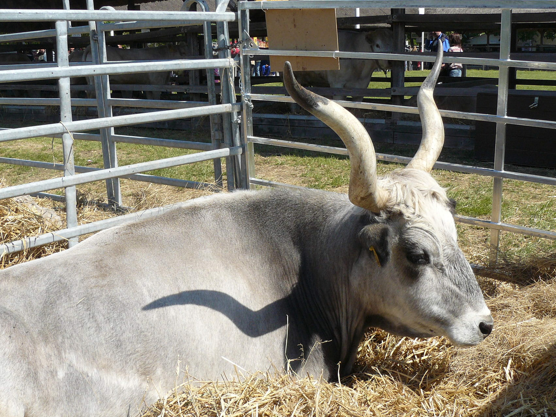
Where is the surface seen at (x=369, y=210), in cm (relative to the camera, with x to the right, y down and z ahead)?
(47, 1, 308)

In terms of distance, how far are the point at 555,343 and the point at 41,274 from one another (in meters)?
2.74

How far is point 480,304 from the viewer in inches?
116

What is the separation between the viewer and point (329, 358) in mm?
3340

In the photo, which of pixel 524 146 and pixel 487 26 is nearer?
pixel 524 146

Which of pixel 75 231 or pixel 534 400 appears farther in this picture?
pixel 75 231

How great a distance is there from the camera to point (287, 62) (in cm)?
278

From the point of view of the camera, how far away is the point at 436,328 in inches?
119

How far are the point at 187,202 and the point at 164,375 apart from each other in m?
1.17

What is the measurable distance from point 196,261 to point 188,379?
623 mm

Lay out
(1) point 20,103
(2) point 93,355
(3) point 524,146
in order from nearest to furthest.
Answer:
(2) point 93,355
(1) point 20,103
(3) point 524,146

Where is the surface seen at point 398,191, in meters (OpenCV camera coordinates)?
(0.61, -0.09, 3.04)

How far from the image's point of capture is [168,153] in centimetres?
1007

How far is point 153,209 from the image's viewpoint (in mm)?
4441

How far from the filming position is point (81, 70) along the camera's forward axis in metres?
3.92

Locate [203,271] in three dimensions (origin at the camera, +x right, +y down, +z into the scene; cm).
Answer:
(-39, 33, 316)

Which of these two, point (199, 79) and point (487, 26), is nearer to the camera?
point (487, 26)

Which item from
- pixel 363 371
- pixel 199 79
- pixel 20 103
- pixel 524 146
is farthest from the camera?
pixel 199 79

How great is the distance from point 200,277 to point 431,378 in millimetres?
1402

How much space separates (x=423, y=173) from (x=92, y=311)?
1870 mm

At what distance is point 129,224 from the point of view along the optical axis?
339cm

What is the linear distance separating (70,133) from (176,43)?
15.4 metres

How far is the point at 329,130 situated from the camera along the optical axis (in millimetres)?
11531
